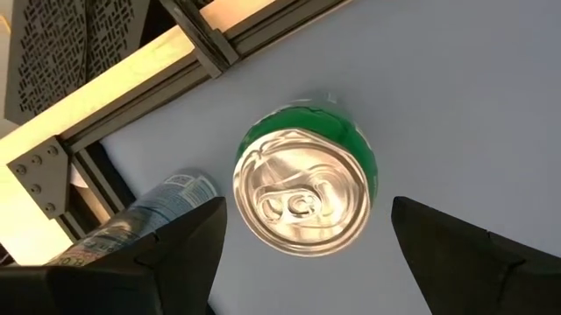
Question: Quick one: depth of the surface at (22, 134)? (in centimeters) Just the number.
Answer: 24.3

Question: Which is farther away in this picture, the surface at (289, 38) or the surface at (18, 253)?
Answer: surface at (18, 253)

Question: The surface at (54, 140) is how far from the camera? (in centimeters) Just the number.
Answer: 22.3

Question: What is the depth value of the surface at (45, 150)? (in centimeters) Just the number.
Answer: 22.5

Question: Camera distance of the surface at (534, 243)? (in centimeters) Just the number.
Answer: 22.4

Question: What distance is there between the surface at (22, 134) and the surface at (289, 38)? (in centimeters) Just the number.
Answer: 24.3

